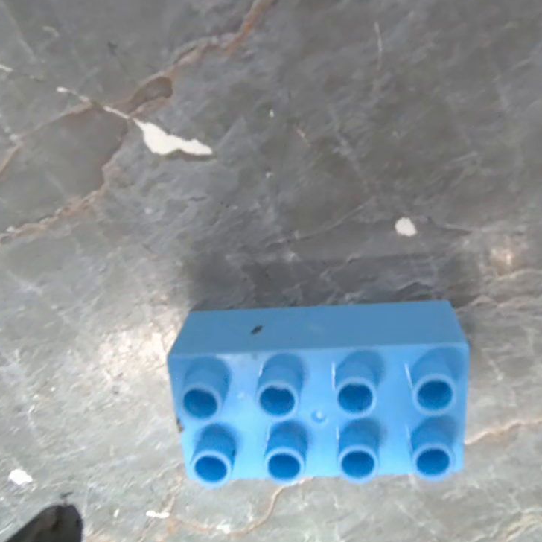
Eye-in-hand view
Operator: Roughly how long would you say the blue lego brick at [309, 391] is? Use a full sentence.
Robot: In the real world, the longest dimension of the blue lego brick at [309, 391] is about 6.0 centimeters.
